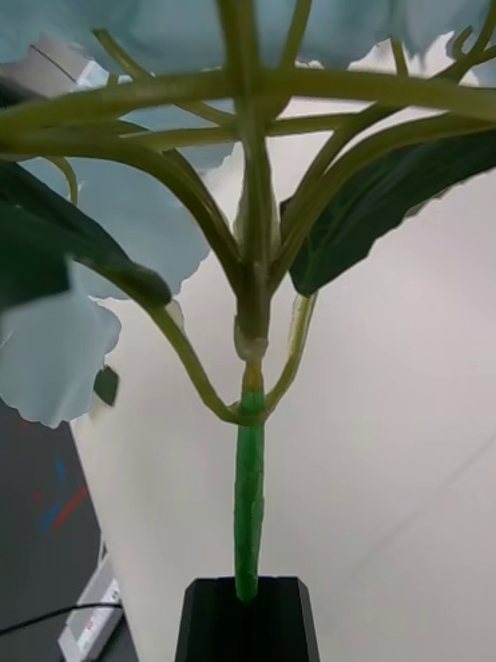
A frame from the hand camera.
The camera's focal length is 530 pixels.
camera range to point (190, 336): 56.3cm
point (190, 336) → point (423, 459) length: 28.9cm
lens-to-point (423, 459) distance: 35.0cm
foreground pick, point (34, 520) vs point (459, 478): point (459, 478)
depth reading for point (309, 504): 39.2cm
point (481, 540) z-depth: 30.9cm
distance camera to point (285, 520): 40.0cm
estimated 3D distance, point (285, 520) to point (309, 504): 2.4cm
